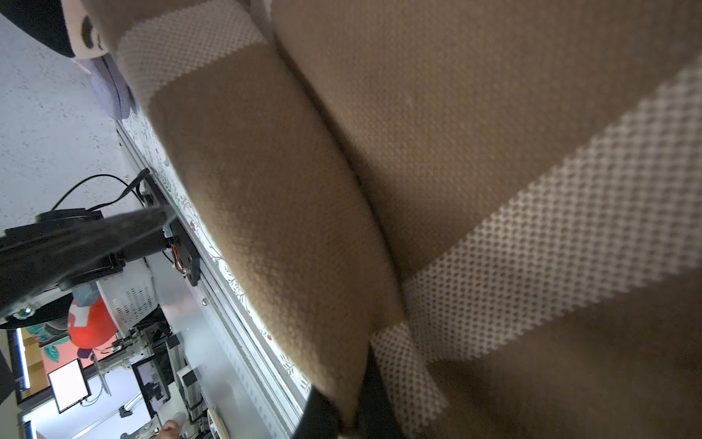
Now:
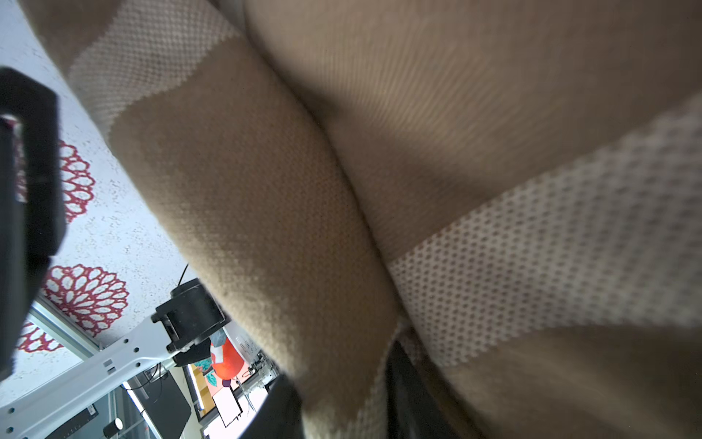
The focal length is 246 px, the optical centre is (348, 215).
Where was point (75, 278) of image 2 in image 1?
out of view
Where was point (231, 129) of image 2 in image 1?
out of view
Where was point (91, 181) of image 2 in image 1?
out of view
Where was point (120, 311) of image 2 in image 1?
out of view
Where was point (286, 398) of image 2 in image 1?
on the gripper
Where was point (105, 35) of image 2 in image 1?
out of view
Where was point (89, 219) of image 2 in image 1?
out of view
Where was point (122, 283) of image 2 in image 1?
out of view
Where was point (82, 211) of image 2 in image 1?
out of view
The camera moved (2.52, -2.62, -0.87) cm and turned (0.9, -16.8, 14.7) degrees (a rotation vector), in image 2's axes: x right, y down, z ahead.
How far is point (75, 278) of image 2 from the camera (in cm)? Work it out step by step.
Same point in image 1: out of view, so can't triangulate
Depth: about 54.4 cm
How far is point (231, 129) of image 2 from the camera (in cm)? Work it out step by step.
Same point in image 1: out of view, so can't triangulate
Depth: about 7.2 cm
